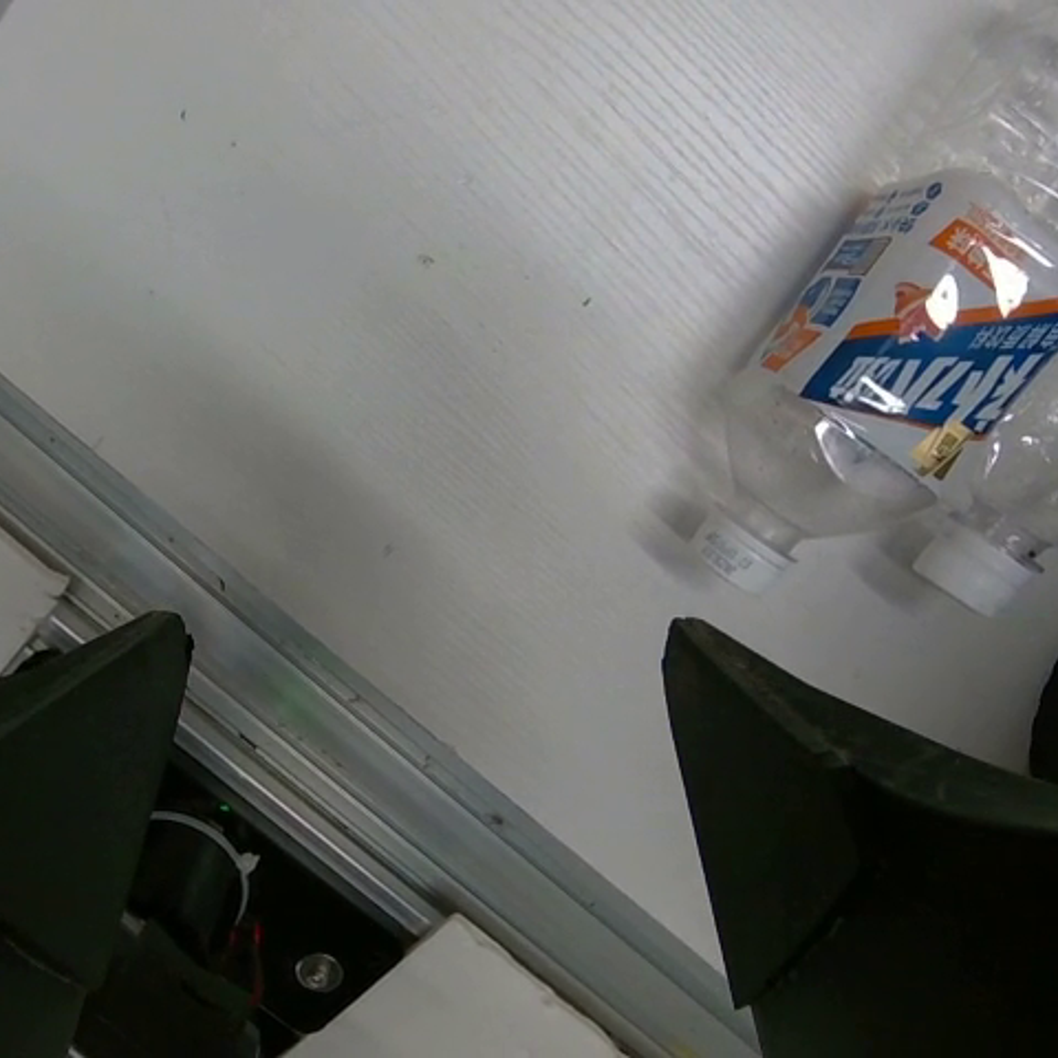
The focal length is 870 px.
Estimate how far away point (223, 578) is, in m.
0.341
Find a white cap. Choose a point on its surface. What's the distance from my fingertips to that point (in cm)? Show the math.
Where the fingertips would meet: pixel (419, 635), depth ≈ 14.9 cm
White cap: pixel (964, 563), depth ≈ 27.7 cm
Ahead = object depth − fingertip depth = 27.7 − 14.9 = 12.8 cm
Right of the fingertips ≈ 17.1 cm
Down from the fingertips ≈ -0.8 cm
Distance = √(ahead² + right² + down²) = √(12.8² + 17.1² + (-0.8)²) = 21.4 cm
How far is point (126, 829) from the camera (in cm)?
12.5
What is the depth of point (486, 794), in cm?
35.6
